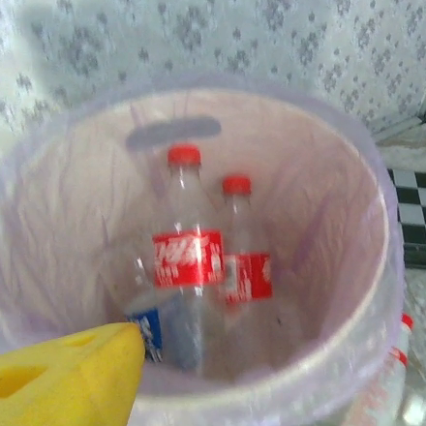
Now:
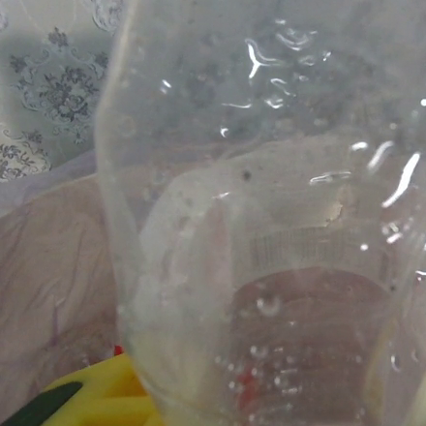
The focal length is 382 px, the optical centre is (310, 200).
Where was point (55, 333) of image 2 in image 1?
[106, 239]
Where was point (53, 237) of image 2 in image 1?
[93, 159]
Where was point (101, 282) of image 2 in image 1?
[133, 199]
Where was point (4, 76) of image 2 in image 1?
[29, 40]
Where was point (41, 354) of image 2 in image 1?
[99, 254]
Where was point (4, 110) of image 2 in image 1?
[33, 70]
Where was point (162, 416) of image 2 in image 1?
on the gripper
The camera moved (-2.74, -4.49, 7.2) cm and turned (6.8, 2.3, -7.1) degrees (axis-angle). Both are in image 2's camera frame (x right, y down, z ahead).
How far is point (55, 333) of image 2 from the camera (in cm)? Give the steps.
In image 1: (106, 239)
Lens distortion: small
Without the rotation = (106, 239) rotated by (-6.8, -2.3, 7.1) degrees = (76, 259)
Parallax in y = 259 - 333 = -74 px
Pixels from centre = 259 - 200 = 59 px
Depth = (focal length * move down - pixels from centre * move ahead) / parallax = (382 * (-4.49) - 59 * 7.2) / (-74) = (-1715.18 - 424.8) / (-74) = -2139.98 / (-74) = 28.9 cm
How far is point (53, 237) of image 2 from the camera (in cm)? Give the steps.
In image 1: (93, 159)
Lens distortion: small
Without the rotation = (93, 159) rotated by (-6.8, -2.3, 7.1) degrees = (79, 176)
Parallax in y = 176 - 237 = -61 px
Pixels from centre = 176 - 200 = -24 px
Depth = (focal length * move down - pixels from centre * move ahead) / parallax = (382 * (-4.49) - (-24) * 7.2) / (-61) = (-1715.18 - (-172.8)) / (-61) = -1542.38 / (-61) = 25.3 cm
